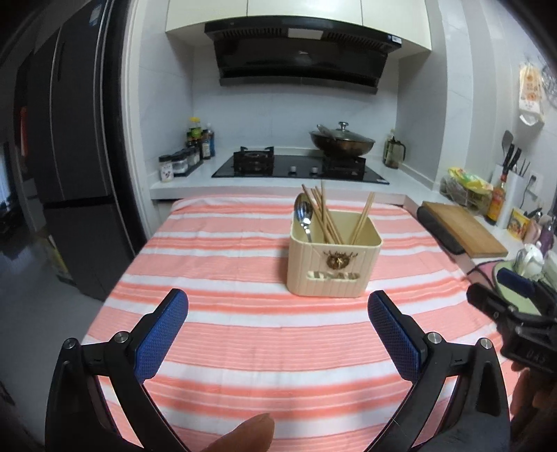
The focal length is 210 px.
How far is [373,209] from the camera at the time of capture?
2.348 ft

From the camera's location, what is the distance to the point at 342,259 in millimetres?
335

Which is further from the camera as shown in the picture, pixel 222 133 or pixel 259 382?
pixel 222 133

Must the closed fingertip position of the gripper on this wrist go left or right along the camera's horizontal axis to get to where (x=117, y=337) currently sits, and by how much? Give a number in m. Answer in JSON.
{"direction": "left", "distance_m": 0.063}

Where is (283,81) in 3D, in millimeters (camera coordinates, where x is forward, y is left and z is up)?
(958, -38, 800)

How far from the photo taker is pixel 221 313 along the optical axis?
350mm

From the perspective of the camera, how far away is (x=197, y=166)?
97.9 cm

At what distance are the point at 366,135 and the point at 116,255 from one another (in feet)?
5.086

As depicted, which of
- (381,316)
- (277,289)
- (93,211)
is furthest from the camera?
(93,211)

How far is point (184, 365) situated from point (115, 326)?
16.9cm

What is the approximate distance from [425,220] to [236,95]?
1139mm

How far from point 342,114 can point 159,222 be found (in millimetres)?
1142

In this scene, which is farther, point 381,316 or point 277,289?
point 277,289

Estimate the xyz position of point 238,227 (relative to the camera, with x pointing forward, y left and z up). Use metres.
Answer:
(0.598, 0.107, 0.007)

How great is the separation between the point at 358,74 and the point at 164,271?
122.0cm

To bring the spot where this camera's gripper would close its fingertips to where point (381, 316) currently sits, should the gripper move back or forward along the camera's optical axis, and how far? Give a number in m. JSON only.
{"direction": "back", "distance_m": 0.041}

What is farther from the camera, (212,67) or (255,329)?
(212,67)

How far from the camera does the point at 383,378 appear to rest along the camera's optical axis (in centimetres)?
23.5

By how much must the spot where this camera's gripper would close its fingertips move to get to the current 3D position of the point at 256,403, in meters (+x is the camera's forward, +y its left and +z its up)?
(0.086, 0.027, -0.197)

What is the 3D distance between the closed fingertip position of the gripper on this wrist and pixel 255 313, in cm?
25.3

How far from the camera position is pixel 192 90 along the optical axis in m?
1.015

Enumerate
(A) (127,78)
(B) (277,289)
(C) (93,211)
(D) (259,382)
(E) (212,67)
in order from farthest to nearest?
(E) (212,67), (C) (93,211), (A) (127,78), (B) (277,289), (D) (259,382)

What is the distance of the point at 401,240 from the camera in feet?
1.805

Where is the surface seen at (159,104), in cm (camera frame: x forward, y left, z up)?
(71.6, 50.7, 54.6)

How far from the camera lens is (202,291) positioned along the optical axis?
15.34 inches

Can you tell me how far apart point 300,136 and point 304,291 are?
41.19 inches

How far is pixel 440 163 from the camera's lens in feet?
2.422
